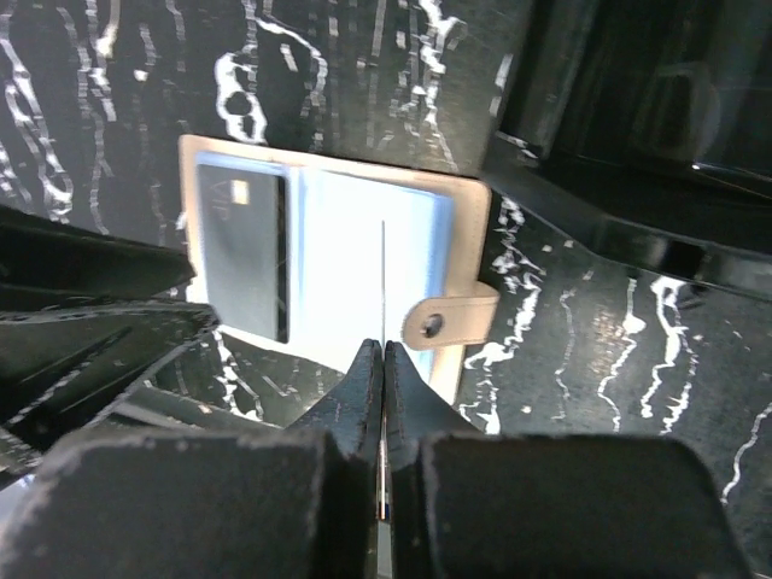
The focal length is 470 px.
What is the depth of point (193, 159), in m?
0.238
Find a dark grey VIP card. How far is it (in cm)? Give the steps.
Position in the image: (243, 204)
Edges: (242, 170), (243, 330)
Apparent span = √((243 - 242)² + (330 - 170)²) = 160 px
Physical span ≈ 8.4 cm
Depth = focal length × physical span / apparent span = 470 × 8.4 / 160 = 24.7 cm
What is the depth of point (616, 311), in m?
0.179
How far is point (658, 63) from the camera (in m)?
0.146
